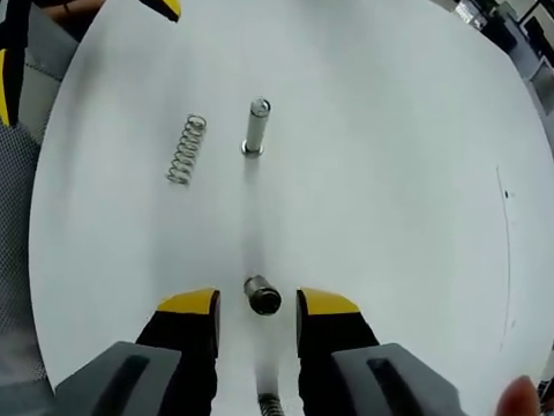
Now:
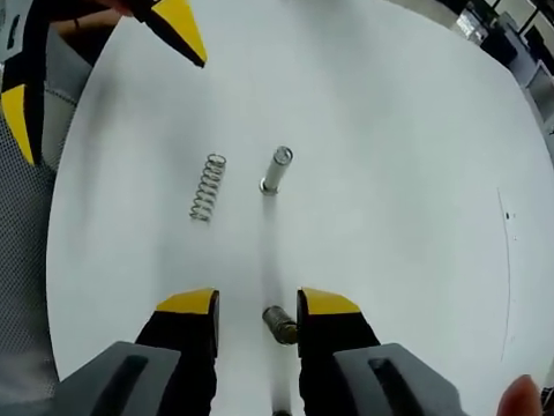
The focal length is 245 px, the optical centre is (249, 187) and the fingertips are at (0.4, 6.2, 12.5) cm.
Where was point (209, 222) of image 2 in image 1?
[187, 185]
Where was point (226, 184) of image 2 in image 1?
[206, 146]
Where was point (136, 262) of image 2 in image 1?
[116, 231]
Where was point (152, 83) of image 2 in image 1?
[136, 53]
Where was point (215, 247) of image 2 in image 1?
[194, 212]
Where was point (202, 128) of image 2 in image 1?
[182, 90]
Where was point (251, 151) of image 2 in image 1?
[232, 113]
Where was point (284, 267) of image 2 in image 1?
[267, 234]
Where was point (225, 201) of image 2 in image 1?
[205, 163]
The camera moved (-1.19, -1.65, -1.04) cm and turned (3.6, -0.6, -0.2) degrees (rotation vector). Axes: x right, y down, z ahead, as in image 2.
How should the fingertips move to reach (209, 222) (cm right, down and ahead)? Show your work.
Same point in image 1: (187, 185)
Lens distortion: small
Without the rotation = (187, 185) rotated by (-3.6, 0.6, 0.2) degrees = (190, 200)
Parallax in y = 200 − 222 = -22 px
Pixels from centre = 200 − 187 = 13 px
Depth = (focal length × move down − pixels from centre × move ahead) ÷ parallax = (245 × (-1.65) − 13 × (-1.04)) ÷ (-22) = (-404.25 − (-13.52)) ÷ (-22) = -390.73 ÷ (-22) = 17.8 cm
Right of the camera = (x − centre x) × depth ÷ focal length = (209 − 249) × 17.8 ÷ 245 = -2.9 cm
Down from the camera = (y − centre y) × depth ÷ focal length = (222 − 187) × 17.8 ÷ 245 = 2.5 cm
From the fingertips = (right, down, depth) − fingertips = (-2.9, 2.5, 17.8) − (0.4, 6.2, 12.5) = (-3.3, -3.7, 5.3) cm
Between the fingers? no
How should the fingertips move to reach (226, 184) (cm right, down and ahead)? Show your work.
Same point in image 1: (206, 146)
Lens distortion: small
Without the rotation = (206, 146) rotated by (-3.6, 0.6, 0.2) degrees = (209, 162)
Parallax in y = 162 − 184 = -22 px
Pixels from centre = 162 − 187 = -25 px
Depth = (focal length × move down − pixels from centre × move ahead) ÷ parallax = (245 × (-1.65) − (-25) × (-1.04)) ÷ (-22) = (-404.25 − 26) ÷ (-22) = -430.25 ÷ (-22) = 19.6 cm
Right of the camera = (x − centre x) × depth ÷ focal length = (226 − 249) × 19.6 ÷ 245 = -1.8 cm
Down from the camera = (y − centre y) × depth ÷ focal length = (184 − 187) × 19.6 ÷ 245 = -0.2 cm
From the fingertips = (right, down, depth) − fingertips = (-1.8, -0.2, 19.6) − (0.4, 6.2, 12.5) = (-2.2, -6.4, 7.1) cm
Between the fingers? no
